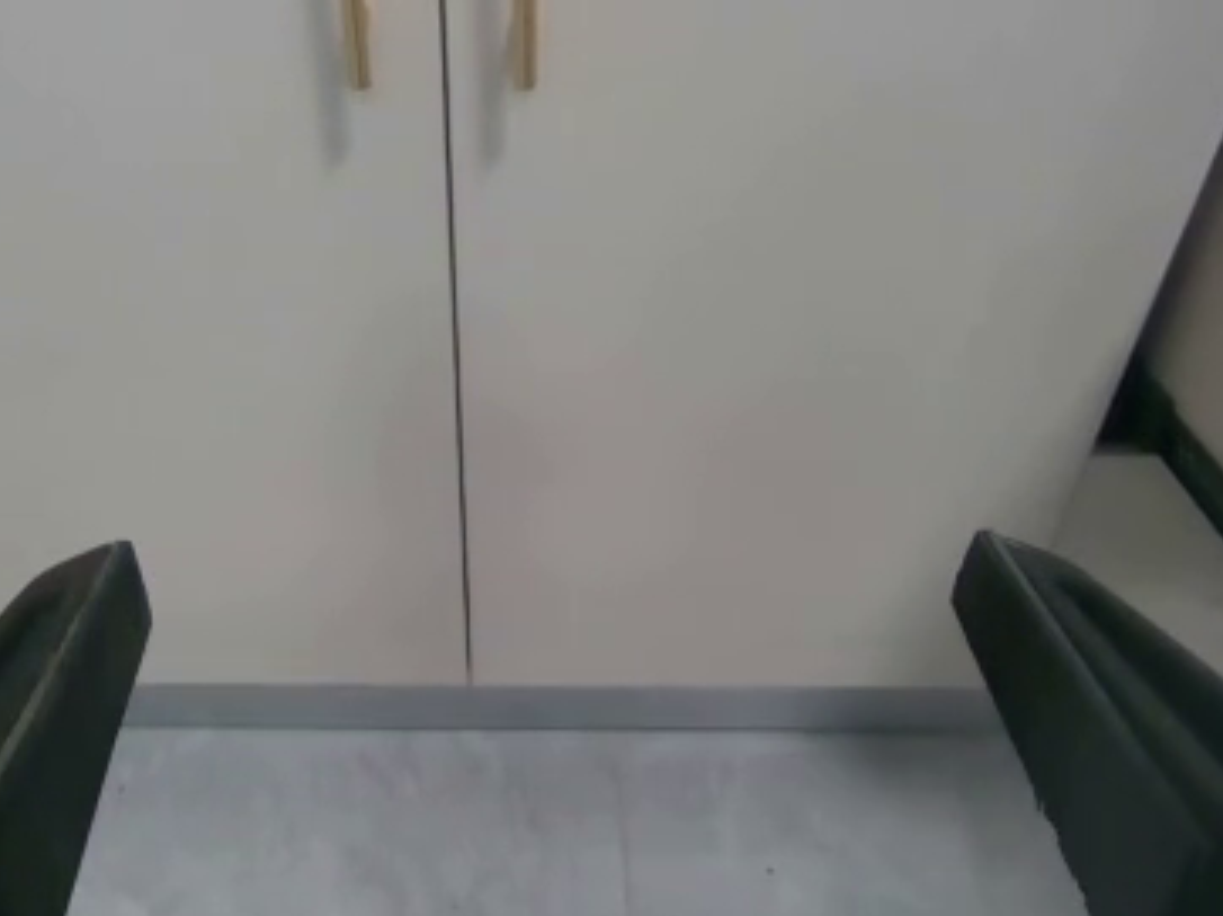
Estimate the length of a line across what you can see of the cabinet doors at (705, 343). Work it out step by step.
True size: about 41.2 cm
Edges: (461, 343), (1130, 343)
Size in pixels = 1130 - 461 = 669 px
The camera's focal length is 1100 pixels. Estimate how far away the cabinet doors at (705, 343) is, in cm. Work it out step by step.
Distance from the camera = focal length * true size / size in pixels = 1100 * 41.2 / 669 = 67.7 cm
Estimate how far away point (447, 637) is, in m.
0.86
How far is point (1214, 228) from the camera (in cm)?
62.6
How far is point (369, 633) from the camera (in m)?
0.86
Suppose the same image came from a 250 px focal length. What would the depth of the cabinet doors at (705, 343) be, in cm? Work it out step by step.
Distance from the camera = focal length * true size / size in pixels = 250 * 41.2 / 669 = 15.4 cm
